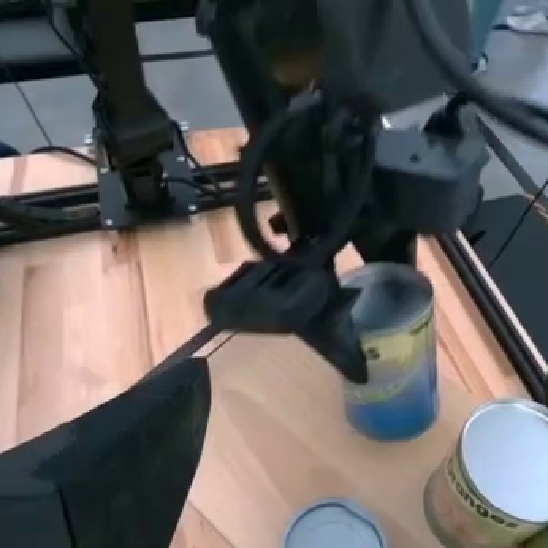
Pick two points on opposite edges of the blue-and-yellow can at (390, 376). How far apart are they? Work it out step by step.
Real size: about 12.1 cm
Edge pixels: (387, 263), (393, 440)
Size in pixels = sqrt((393 - 387)^2 + (440 - 263)^2) = 177 px
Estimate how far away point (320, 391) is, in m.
0.396
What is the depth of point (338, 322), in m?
0.269
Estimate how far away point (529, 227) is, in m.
1.981
